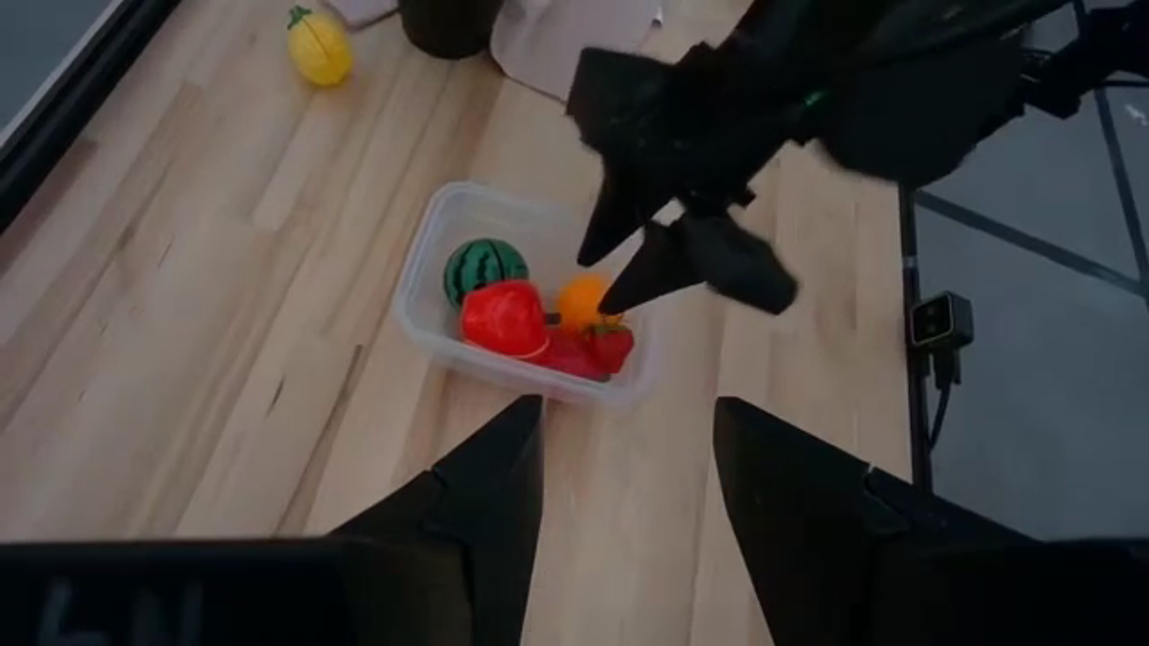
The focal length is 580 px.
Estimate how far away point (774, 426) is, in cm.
9.0
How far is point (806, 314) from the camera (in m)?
0.552
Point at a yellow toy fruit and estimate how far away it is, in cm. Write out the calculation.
Pixel: (316, 38)
Edges: (290, 53), (345, 35)
Apparent span = sqrt((345 - 290)^2 + (53 - 35)^2) = 58 px
Actual span ≈ 4.6 cm
Depth = focal length * actual span / apparent span = 580 * 4.6 / 58 = 46.0 cm
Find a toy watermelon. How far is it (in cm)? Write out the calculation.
Pixel: (485, 262)
Edges: (445, 282), (517, 252)
Apparent span = sqrt((517 - 445)^2 + (282 - 252)^2) = 78 px
Actual span ≈ 5.6 cm
Depth = focal length * actual span / apparent span = 580 * 5.6 / 78 = 41.6 cm
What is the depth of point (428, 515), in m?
0.063
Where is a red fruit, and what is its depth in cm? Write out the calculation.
Pixel: (499, 316)
Edges: (462, 330), (543, 314)
Apparent span = sqrt((543 - 462)^2 + (330 - 314)^2) = 83 px
Actual span ≈ 5.3 cm
Depth = focal length * actual span / apparent span = 580 * 5.3 / 83 = 37.0 cm
